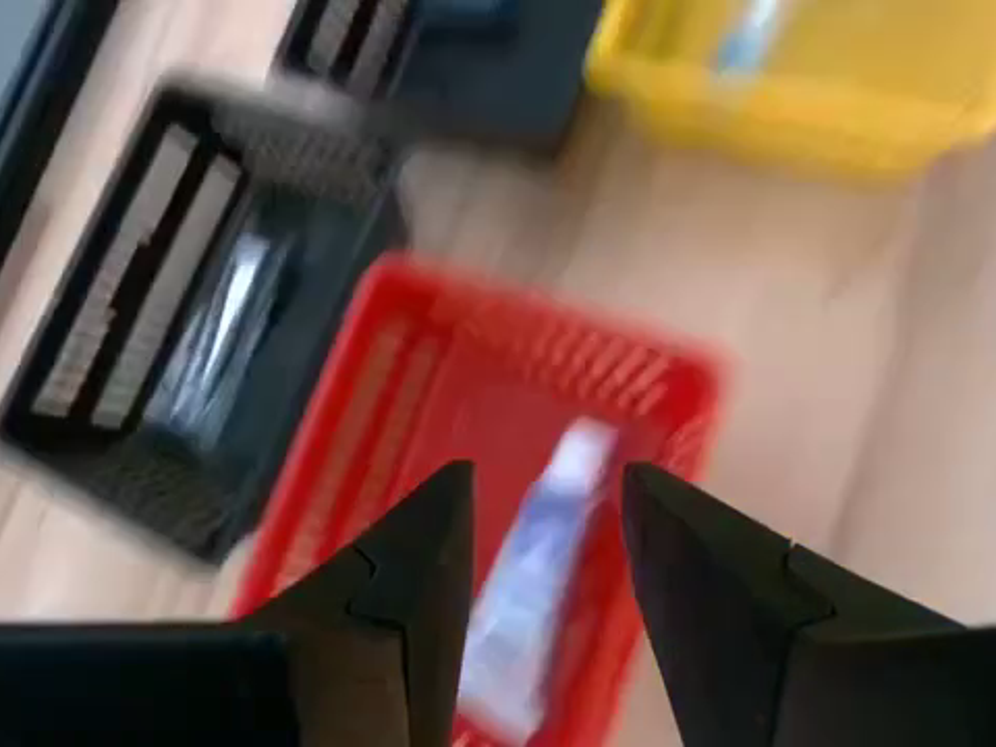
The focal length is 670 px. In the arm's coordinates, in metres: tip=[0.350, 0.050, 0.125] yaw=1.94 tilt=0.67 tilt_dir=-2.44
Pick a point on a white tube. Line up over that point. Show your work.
White tube: pixel (538, 542)
Where the gripper would land: (618, 539)
Gap right in the picture ≈ -0.025 m
Gap up in the picture ≈ -0.001 m
Picture right, in the arm's axes = (cos(yaw), sin(yaw)) = (cos(1.94), sin(1.94)) = (-0.361, 0.933)
Picture up, in the arm's axes = (-sin(yaw), cos(yaw)) = (-0.933, -0.361)
Move = gap right * picture right + gap up * picture up = -0.025 * (-0.361, 0.933) + (-0.001) * (-0.933, -0.361) = (0.010, -0.023) m
Goal = tip + move = (0.350, 0.050) + (0.010, -0.023) = (0.360, 0.027) m
Distance to move = sqrt(0.010^2 + (-0.023)^2) = 0.025 m
Lined up to begin with (within 0.02 m)? 0.025 >= 0.02, so no
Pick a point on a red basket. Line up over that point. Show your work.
Red basket: pixel (507, 418)
Where the gripper would land: (618, 539)
Gap right in the picture ≈ -0.038 m
Gap up in the picture ≈ 0.045 m
Picture right, in the arm's axes = (cos(yaw), sin(yaw)) = (cos(1.94), sin(1.94)) = (-0.361, 0.933)
Picture up, in the arm's axes = (-sin(yaw), cos(yaw)) = (-0.933, -0.361)
Move = gap right * picture right + gap up * picture up = -0.038 * (-0.361, 0.933) + 0.045 * (-0.933, -0.361) = (-0.028, -0.052) m
Goal = tip + move = (0.350, 0.050) + (-0.028, -0.052) = (0.322, -0.002) m
Distance to move = sqrt((-0.028)^2 + (-0.052)^2) = 0.059 m
Lined up to begin with (within 0.02 m)? 0.059 >= 0.02, so no
